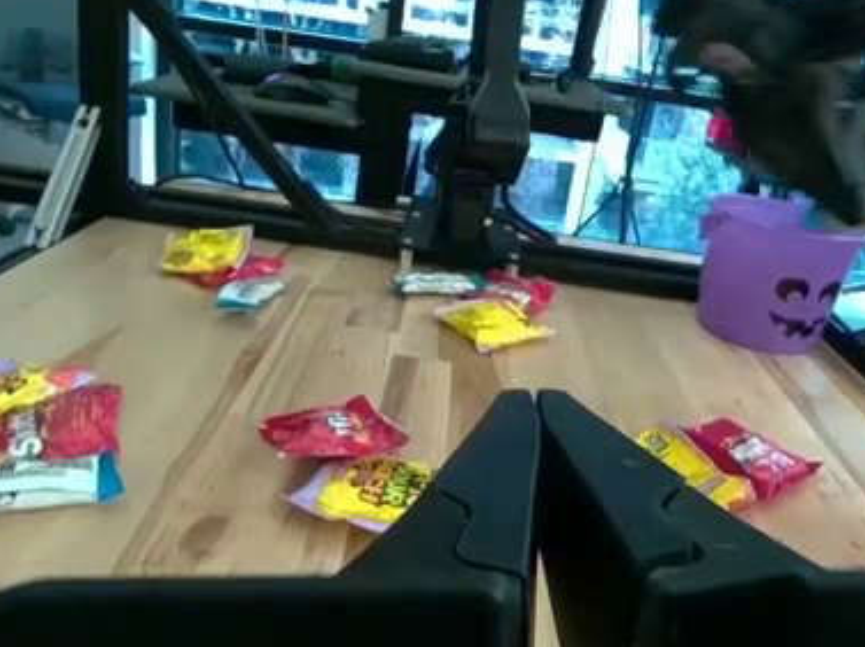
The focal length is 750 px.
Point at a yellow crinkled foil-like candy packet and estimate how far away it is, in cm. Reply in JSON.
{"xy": [361, 489], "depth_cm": 37.5}
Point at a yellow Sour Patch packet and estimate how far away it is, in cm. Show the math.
Location: (205, 251)
Endpoints: (163, 254), (247, 249)
Size in pixels = sqrt((247 - 163)^2 + (254 - 249)^2) = 84 px
Real size: about 7.2 cm
Depth = focal length * real size / size in pixels = 750 * 7.2 / 84 = 64.3 cm
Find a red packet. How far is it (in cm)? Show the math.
Location: (347, 430)
Endpoints: (273, 447), (391, 419)
Size in pixels = sqrt((391 - 273)^2 + (447 - 419)^2) = 121 px
Real size: about 6.8 cm
Depth = focal length * real size / size in pixels = 750 * 6.8 / 121 = 42.1 cm
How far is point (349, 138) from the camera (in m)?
1.180
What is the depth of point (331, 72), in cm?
127.8
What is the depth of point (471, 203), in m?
0.744
